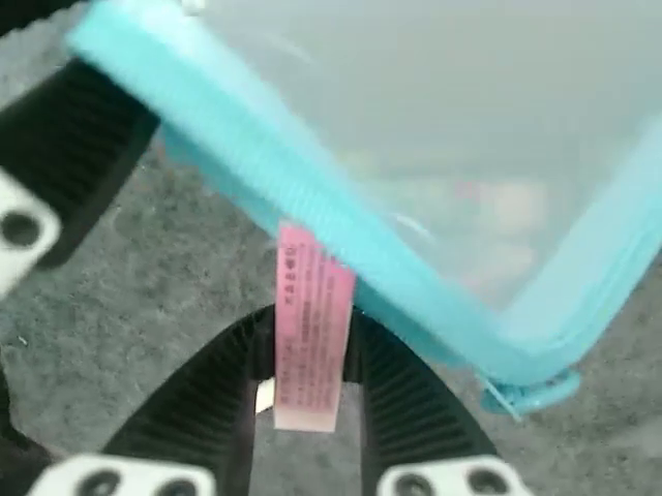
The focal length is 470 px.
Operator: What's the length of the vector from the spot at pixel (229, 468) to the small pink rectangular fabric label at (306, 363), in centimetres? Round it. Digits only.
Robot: 5
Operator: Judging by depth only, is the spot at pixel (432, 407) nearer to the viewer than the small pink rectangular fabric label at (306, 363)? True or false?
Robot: True
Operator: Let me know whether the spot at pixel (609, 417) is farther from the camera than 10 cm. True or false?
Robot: True
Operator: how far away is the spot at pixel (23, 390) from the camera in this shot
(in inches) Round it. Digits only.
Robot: 9
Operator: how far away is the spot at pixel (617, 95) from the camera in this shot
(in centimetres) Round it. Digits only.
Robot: 18
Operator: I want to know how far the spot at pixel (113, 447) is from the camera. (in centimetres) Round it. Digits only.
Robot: 8
